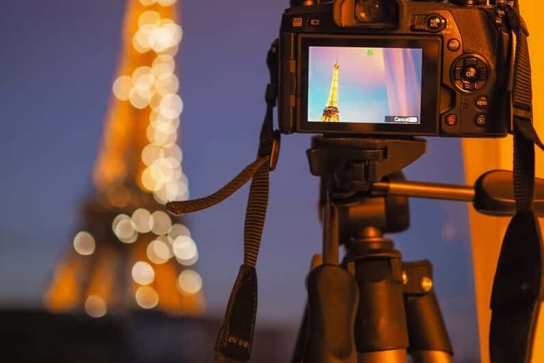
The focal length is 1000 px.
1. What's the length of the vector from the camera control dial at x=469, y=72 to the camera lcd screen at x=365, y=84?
2.4 in
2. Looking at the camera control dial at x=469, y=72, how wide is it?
0.8 in
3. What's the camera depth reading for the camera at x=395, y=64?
22.2 in
